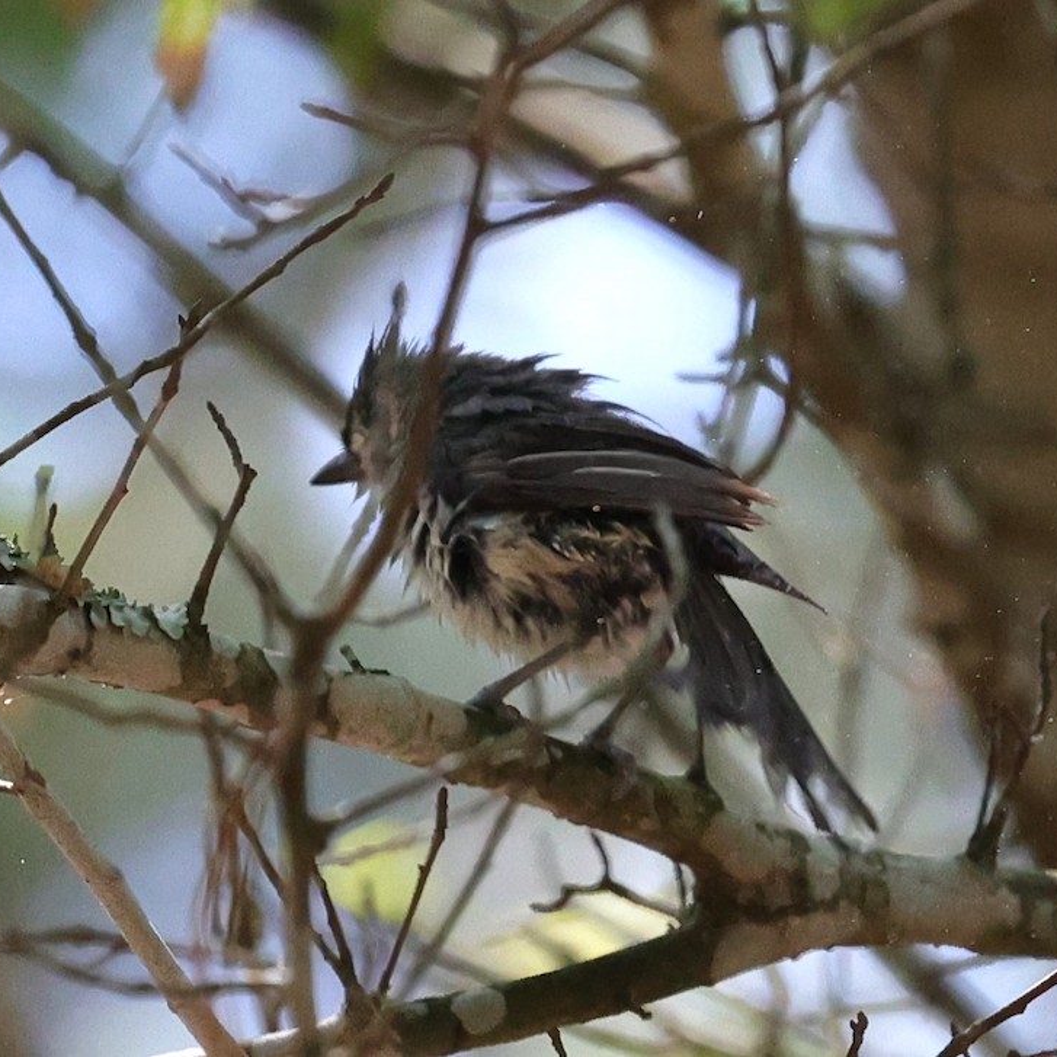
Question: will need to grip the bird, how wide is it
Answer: 2.8 inches

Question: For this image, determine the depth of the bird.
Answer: 20.9 inches

